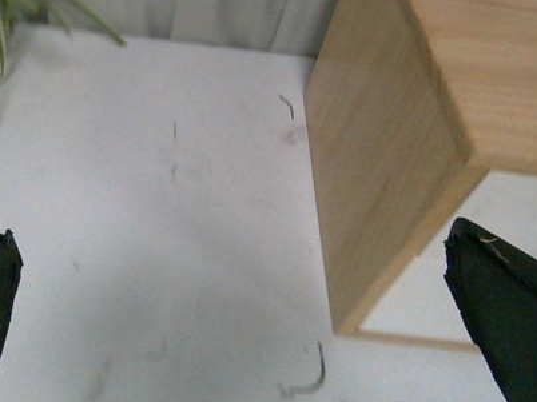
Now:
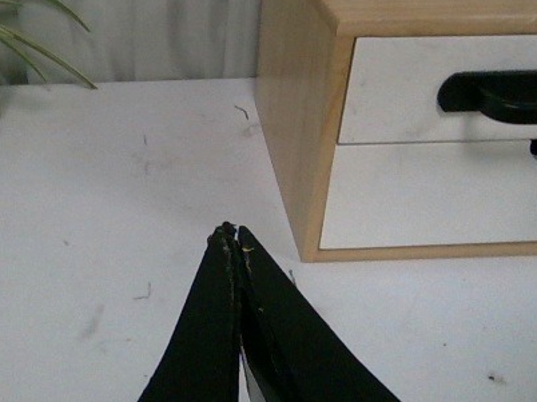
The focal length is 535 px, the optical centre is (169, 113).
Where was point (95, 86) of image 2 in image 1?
[124, 41]
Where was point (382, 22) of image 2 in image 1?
[531, 159]
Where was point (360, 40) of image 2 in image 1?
[492, 173]
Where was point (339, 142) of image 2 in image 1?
[421, 257]
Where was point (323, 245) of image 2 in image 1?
[365, 327]
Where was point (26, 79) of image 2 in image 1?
[46, 20]
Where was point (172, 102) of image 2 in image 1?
[210, 78]
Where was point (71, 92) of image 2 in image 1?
[96, 46]
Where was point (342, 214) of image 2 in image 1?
[395, 310]
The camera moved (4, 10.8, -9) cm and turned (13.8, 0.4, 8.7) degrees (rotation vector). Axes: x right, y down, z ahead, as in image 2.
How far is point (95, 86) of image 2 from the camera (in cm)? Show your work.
Match in image 1: (124, 41)
Lens distortion: small
Corrected for the turn = (124, 41) rotated by (-13.8, -0.4, -8.7) degrees = (120, 178)
Shift in y = 178 - 86 = 92 px
Pixels from centre = 178 - 113 = 65 px
Depth = (focal length · move down - pixels from centre · move ahead) / shift = (535 · 10.8 - 65 · (-9)) / 92 = (5778 - (-585)) / 92 = 6363 / 92 = 69.2 cm
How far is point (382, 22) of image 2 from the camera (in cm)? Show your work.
Match in image 1: (531, 159)
Lens distortion: small
Corrected for the turn = (531, 159) rotated by (-13.8, -0.4, -8.7) degrees = (552, 235)
Shift in y = 235 - 22 = 213 px
Pixels from centre = 235 - 113 = 122 px
Depth = (focal length · move down - pixels from centre · move ahead) / shift = (535 · 10.8 - 122 · (-9)) / 213 = (5778 - (-1098)) / 213 = 6876 / 213 = 32.3 cm
